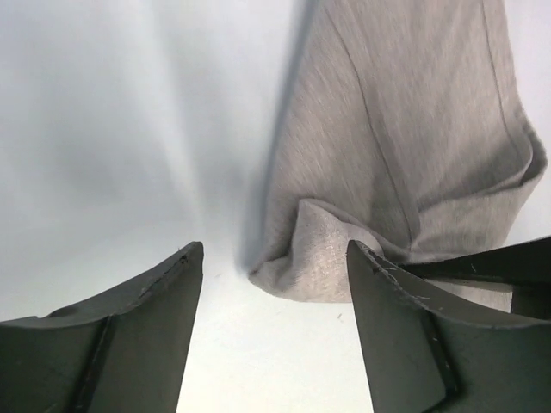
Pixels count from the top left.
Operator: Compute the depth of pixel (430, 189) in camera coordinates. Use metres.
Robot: 0.250
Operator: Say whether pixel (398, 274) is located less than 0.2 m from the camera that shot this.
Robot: Yes.
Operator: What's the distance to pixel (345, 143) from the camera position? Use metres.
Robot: 0.208
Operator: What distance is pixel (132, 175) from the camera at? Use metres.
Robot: 0.158
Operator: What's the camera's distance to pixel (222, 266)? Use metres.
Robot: 0.186
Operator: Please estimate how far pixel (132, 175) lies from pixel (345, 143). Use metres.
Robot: 0.125
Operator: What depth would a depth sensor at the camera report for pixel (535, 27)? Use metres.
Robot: 0.281
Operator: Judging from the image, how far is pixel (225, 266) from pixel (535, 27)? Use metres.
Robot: 0.325
